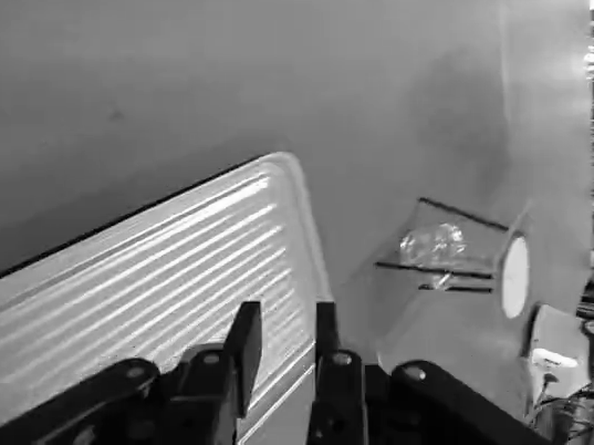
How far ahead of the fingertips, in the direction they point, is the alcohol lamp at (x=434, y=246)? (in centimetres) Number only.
34.6
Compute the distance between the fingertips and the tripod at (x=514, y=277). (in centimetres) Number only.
40.5
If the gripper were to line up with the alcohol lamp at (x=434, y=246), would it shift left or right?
right
